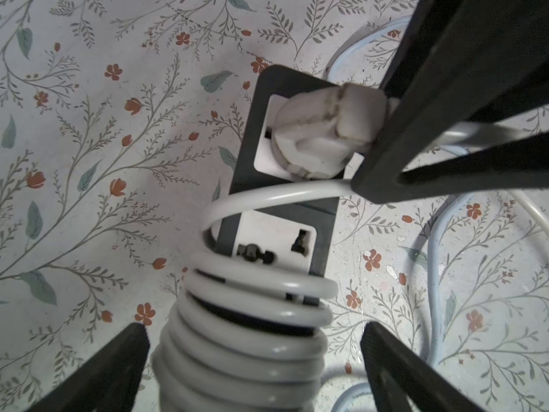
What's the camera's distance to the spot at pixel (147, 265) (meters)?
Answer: 0.186 meters.
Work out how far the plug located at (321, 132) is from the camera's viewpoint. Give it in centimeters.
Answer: 7.2 centimeters.
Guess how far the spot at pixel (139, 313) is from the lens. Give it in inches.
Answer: 7.1 inches.
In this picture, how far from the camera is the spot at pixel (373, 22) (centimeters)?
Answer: 22.9 centimeters.
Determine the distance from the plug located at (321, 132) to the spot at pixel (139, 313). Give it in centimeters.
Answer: 19.5 centimeters.
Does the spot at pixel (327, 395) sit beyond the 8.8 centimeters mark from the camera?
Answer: Yes.
